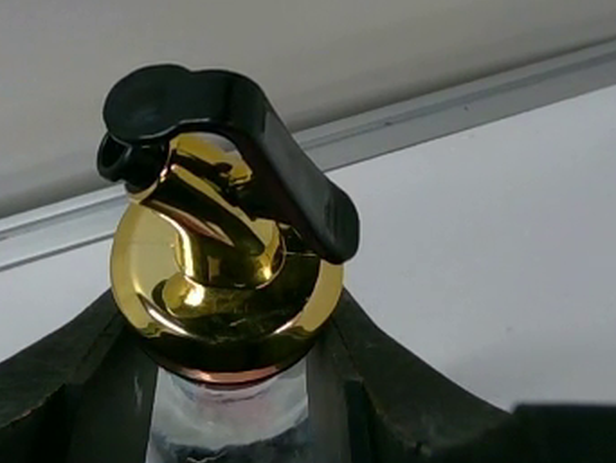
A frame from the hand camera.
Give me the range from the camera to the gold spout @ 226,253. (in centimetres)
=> approximately 9.6 centimeters
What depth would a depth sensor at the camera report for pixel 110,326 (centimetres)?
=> approximately 10.7 centimeters
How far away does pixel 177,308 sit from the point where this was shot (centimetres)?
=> approximately 10.1 centimeters
